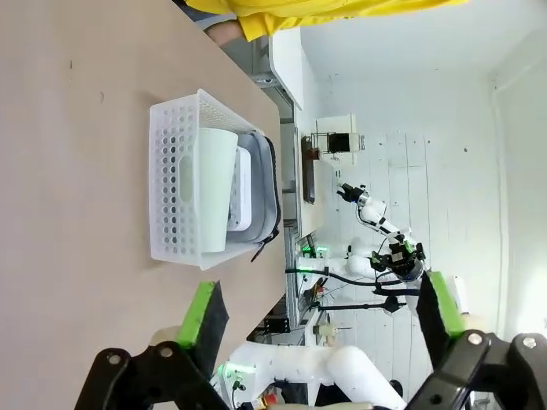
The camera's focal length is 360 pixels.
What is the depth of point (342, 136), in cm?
259.6
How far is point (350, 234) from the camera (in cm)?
365.7
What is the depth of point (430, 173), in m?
3.540
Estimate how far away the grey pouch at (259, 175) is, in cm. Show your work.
Actual size ≈ 18.4 cm
Endpoints: (252, 242), (264, 136)
Size in the image = √((264 − 252)² + (242 − 136)²) = 107 px
Distance from the camera = focal length × actual size ÷ size in the image = 360 × 18.4 ÷ 107 = 61.9 cm
